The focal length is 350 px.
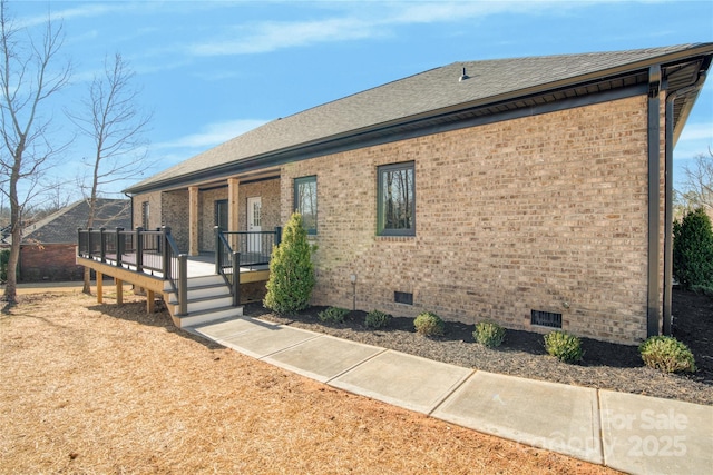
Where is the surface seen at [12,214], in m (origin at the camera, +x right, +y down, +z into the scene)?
(-12.15, -0.83, 12.23)

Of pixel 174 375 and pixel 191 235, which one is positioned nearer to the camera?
pixel 174 375

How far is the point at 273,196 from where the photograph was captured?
1198cm

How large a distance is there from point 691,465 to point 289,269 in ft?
21.6

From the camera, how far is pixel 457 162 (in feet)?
20.7

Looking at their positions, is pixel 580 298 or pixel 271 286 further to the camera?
pixel 271 286

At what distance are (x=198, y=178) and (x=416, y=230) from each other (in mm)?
9286

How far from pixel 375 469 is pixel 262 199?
35.5ft

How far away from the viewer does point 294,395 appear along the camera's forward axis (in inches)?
156

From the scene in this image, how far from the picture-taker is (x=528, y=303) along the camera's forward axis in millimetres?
5535

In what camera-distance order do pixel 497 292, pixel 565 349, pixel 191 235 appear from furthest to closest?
pixel 191 235, pixel 497 292, pixel 565 349

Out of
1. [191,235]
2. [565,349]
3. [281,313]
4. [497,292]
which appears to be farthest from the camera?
[191,235]

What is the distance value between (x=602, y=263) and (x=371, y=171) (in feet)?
14.7

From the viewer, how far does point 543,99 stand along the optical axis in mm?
5371

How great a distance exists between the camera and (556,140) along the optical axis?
532cm

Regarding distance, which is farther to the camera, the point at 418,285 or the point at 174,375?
the point at 418,285

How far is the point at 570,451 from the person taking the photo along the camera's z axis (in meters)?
2.79

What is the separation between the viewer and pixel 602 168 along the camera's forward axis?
16.3ft

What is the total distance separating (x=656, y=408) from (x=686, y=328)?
10.4 ft

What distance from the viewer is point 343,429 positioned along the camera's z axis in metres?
3.23

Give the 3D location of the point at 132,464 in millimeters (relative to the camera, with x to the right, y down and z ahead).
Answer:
(-1828, 1850, 2818)

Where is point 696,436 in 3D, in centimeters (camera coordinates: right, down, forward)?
(286, 168, 291)

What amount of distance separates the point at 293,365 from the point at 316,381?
65cm
